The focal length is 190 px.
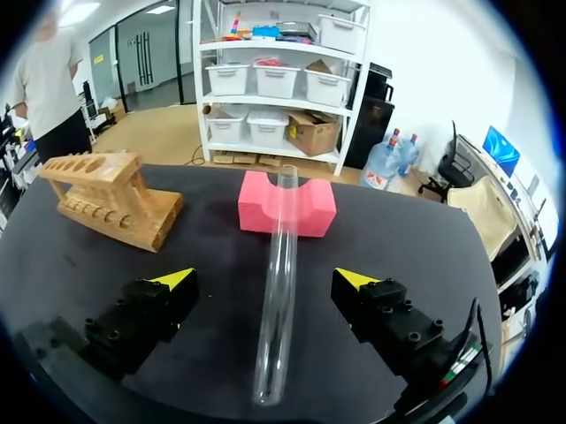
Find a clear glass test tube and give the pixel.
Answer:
[279, 283]

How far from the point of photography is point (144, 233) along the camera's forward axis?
142 millimetres

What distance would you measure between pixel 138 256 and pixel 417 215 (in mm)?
346

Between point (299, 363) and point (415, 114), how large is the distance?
7.138 feet

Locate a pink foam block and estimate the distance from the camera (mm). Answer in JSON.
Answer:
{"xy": [315, 210], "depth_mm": 150}

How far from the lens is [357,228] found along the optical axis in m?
0.186

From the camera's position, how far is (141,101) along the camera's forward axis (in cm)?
264.3

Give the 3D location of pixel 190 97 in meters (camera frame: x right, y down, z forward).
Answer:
(-1.435, -1.938, 2.707)

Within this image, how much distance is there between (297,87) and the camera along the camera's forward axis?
3.828 feet

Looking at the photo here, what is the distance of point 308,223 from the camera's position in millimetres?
160

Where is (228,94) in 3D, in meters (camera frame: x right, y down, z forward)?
(-0.298, -0.787, 1.121)

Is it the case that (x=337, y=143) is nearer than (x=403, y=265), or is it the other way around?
(x=403, y=265)

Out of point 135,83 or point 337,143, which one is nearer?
point 337,143

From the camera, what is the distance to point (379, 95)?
3.841 ft

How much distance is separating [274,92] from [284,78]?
0.414 feet

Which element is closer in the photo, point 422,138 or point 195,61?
point 195,61

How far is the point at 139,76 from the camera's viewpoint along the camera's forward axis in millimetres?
2249

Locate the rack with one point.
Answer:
(110,199)

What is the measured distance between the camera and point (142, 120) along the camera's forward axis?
2328 mm

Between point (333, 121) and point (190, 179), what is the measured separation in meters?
1.356
